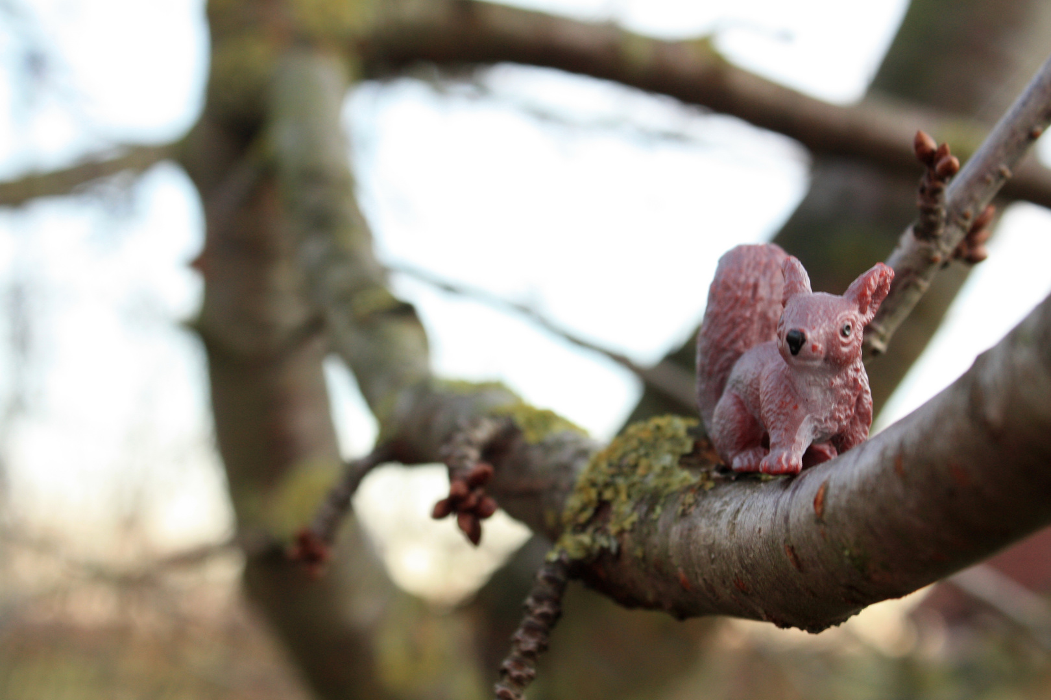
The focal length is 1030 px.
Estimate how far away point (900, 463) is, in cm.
11.9
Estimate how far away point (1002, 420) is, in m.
0.11
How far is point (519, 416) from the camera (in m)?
0.22
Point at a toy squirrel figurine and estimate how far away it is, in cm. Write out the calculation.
Location: (783, 361)
Edge pixels: (781, 472), (785, 254)
Size in pixels = √((785 - 781)² + (472 - 254)²) = 218 px
Actual size ≈ 3.3 cm
Depth = focal length · actual size / size in pixels = 1030 · 3.3 / 218 = 15.6 cm
